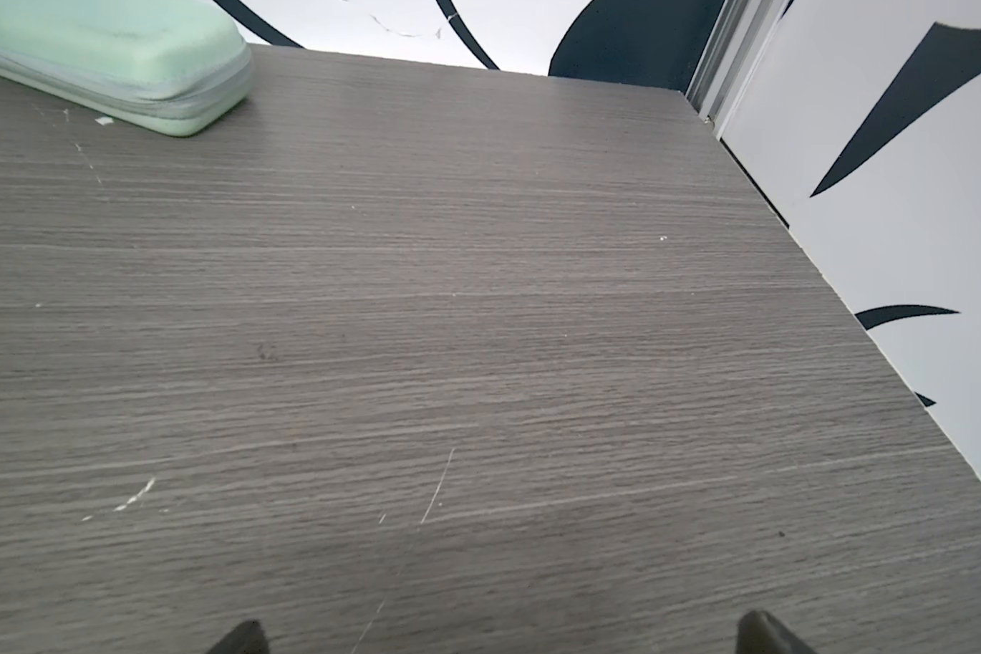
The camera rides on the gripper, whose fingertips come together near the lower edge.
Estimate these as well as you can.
Compared with the jaws, the green case at <13, 6> is off to the left.
The gripper's vertical error to the green case at <13, 6>, expressed in its own frame, is 13 cm up.
The estimated depth of the green case at <13, 6> from the camera is 24 cm.
